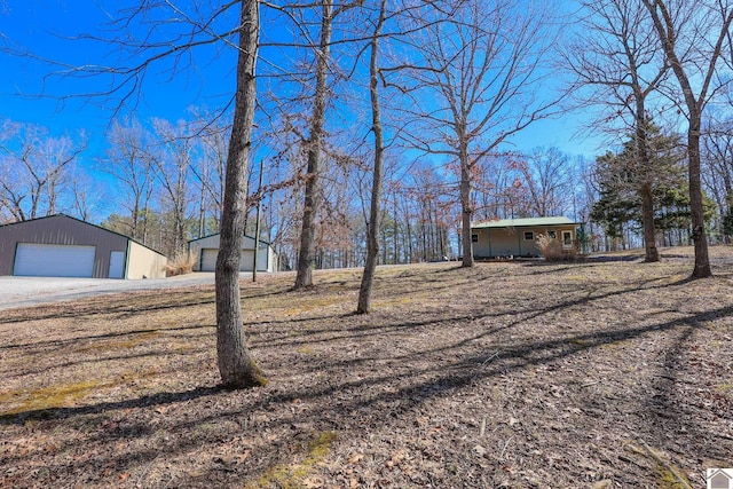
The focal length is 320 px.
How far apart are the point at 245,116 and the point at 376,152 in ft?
8.80

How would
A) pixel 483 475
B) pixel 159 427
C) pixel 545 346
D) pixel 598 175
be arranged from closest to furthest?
pixel 483 475, pixel 159 427, pixel 545 346, pixel 598 175

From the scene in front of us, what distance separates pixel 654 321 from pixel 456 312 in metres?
2.34

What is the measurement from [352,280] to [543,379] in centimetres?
699

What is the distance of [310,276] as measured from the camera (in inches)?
318

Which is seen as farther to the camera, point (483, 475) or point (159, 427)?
point (159, 427)

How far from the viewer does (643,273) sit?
7.11m

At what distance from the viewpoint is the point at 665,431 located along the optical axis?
1.90m

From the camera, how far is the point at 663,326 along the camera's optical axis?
3672 millimetres

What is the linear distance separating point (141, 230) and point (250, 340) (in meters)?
35.0

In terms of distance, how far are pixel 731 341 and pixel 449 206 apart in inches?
344

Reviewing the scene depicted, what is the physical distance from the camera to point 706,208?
18.3 metres

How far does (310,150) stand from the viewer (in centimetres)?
585

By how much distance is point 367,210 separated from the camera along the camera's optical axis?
82.2ft

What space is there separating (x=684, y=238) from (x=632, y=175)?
33324 mm

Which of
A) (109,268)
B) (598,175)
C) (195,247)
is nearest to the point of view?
(598,175)

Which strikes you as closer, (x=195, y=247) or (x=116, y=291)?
(x=116, y=291)

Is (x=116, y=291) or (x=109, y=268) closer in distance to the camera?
(x=116, y=291)

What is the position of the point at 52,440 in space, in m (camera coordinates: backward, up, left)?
(-2.06, -1.26, 2.03)

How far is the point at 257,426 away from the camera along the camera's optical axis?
2.15 m

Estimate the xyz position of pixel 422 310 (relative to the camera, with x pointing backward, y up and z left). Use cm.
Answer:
(-496, -103, -86)

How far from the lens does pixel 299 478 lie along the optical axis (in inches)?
65.0

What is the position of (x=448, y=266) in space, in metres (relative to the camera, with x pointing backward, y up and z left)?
(-11.76, -0.80, -3.01)
